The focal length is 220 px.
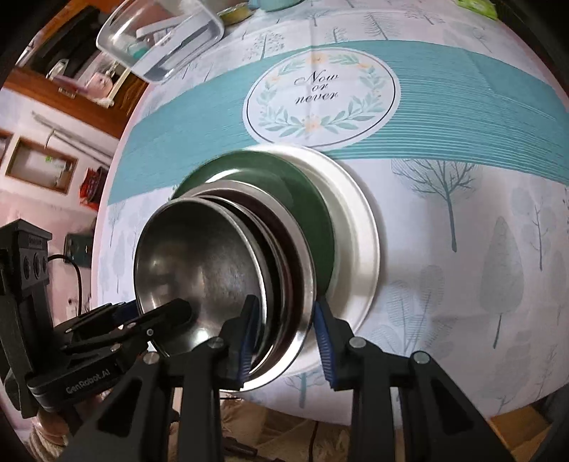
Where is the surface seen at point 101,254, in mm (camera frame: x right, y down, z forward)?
(-420, 22, 365)

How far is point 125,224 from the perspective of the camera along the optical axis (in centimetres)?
32.7

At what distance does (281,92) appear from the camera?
231 mm

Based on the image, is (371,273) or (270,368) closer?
(270,368)

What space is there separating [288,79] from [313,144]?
127mm

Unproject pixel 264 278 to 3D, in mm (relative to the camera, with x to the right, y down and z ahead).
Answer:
(-10, 16, 101)

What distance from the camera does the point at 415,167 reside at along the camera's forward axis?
0.529 ft

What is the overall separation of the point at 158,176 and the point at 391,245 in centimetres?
34.6

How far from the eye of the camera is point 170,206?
121 mm

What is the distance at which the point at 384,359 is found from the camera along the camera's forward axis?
0.064 metres

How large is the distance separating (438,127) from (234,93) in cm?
27.9

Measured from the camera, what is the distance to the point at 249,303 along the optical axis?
0.104m

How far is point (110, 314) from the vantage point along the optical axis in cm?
13.5

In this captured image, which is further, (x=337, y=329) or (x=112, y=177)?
(x=112, y=177)

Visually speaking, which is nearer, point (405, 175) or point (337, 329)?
point (337, 329)

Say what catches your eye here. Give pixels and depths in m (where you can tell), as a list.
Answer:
- small top bowl [199, 256]: 0.140 m
- wider steel bowl [298, 269]: 0.115 m
- green plate [305, 192]: 0.165 m
- white plate [359, 242]: 0.156 m
- clear plastic box [160, 38]

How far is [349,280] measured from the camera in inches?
6.20

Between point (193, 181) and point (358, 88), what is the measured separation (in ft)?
0.696
